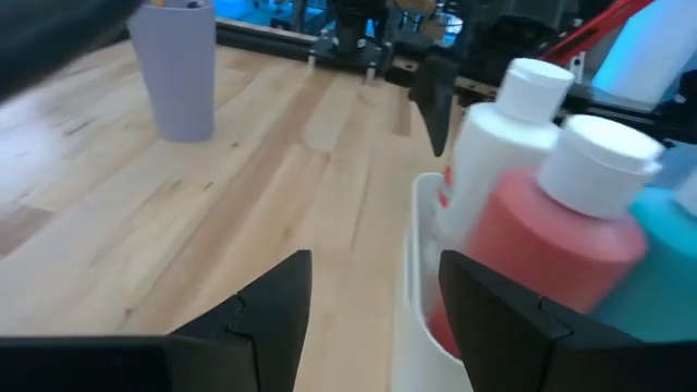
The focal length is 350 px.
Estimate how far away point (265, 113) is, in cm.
45.4
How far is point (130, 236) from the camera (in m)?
0.262
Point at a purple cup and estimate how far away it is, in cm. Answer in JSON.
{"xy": [174, 71], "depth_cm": 32.3}
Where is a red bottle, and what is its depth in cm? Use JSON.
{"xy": [555, 250], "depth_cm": 10.8}
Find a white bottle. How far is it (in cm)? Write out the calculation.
Pixel: (496, 142)
Edges: (435, 212), (563, 70)
Apparent span = sqrt((563 - 435)^2 + (212 - 70)^2) = 191 px
Physical span ≈ 9.3 cm
Distance from the camera = focal length * physical span / apparent span = 350 * 9.3 / 191 = 17.0 cm
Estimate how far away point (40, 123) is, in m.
0.358
